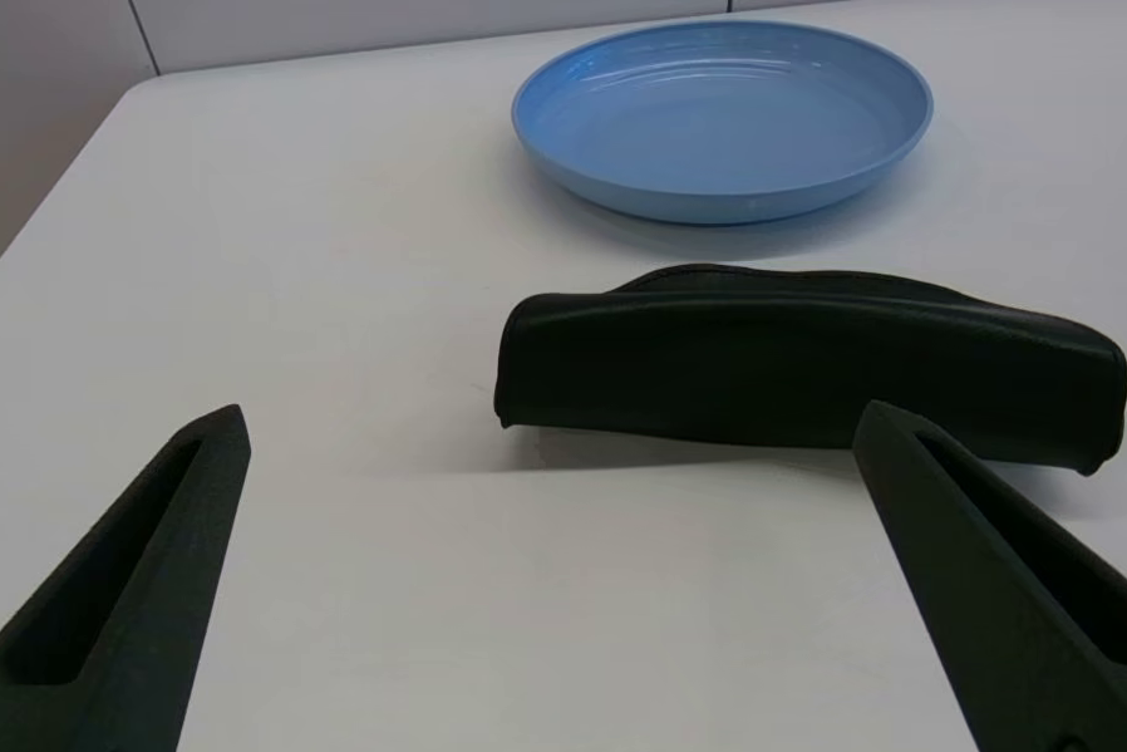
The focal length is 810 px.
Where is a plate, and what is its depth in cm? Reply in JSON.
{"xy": [722, 119], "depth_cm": 42.8}
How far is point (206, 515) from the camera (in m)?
0.101
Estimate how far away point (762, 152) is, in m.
0.401
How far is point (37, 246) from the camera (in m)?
0.419
